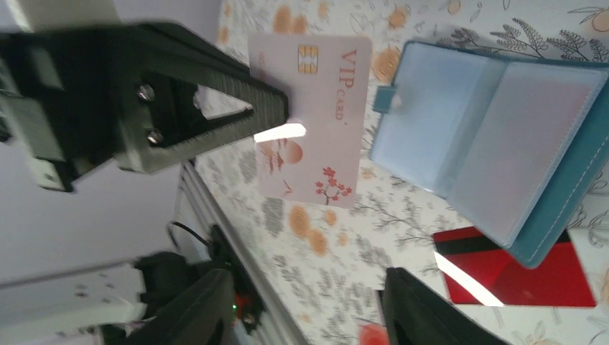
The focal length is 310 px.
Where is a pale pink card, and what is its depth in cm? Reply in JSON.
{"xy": [316, 66], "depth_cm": 13.0}
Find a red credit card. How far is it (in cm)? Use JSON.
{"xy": [487, 279], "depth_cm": 21.1}
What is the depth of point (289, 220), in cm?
39.6
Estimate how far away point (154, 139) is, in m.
0.15
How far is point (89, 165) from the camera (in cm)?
14.1
